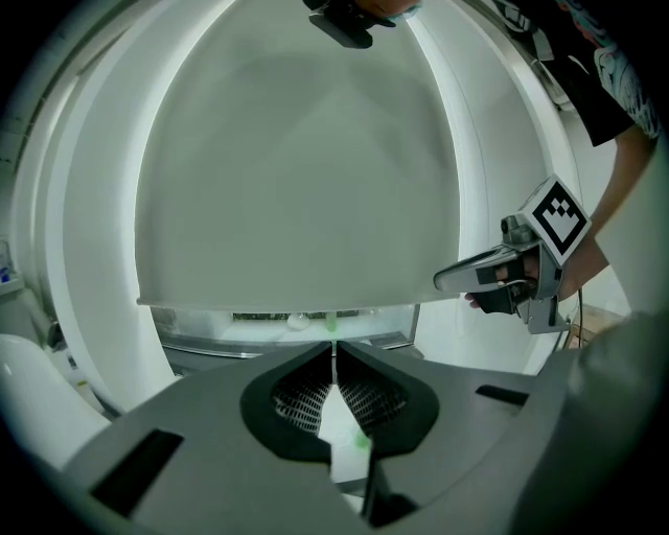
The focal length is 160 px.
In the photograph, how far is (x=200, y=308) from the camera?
0.855 ft

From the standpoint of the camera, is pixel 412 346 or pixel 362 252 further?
pixel 412 346

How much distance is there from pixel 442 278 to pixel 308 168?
0.272 metres

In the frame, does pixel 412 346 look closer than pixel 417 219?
No

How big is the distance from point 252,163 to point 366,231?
0.243 metres

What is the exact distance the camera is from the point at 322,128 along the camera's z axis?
0.240 metres

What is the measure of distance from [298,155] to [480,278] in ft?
1.069

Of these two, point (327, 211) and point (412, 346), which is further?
point (412, 346)

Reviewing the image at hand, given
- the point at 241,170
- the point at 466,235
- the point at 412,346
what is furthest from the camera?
the point at 412,346

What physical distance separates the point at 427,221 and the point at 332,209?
0.201 m

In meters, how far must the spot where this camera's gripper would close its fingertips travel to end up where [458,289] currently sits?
0.149

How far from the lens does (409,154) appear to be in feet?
0.892

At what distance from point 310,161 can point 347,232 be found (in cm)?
14.5

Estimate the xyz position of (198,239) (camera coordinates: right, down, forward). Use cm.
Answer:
(-25.6, -5.1, 23.9)

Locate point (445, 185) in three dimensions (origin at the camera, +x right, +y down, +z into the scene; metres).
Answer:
(0.253, -0.186, 0.295)

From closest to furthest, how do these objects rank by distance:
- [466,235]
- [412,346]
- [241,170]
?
[241,170], [466,235], [412,346]

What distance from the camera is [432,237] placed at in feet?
1.010

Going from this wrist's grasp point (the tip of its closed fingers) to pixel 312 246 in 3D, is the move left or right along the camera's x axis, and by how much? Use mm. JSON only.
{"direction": "left", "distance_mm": 49}

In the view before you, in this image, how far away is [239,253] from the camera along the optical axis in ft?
0.844

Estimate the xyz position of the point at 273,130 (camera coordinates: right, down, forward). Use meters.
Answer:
(-0.114, -0.253, 0.227)

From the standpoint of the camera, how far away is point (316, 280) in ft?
0.941

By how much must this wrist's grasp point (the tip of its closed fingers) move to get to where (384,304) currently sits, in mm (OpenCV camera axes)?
(93, 25, 204)

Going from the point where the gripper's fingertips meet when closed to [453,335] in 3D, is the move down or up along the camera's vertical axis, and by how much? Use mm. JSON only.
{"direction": "down", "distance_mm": 161}

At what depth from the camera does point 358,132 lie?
251mm

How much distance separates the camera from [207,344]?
489 mm

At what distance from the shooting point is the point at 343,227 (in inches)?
10.94

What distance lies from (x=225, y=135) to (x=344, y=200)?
10.56 inches
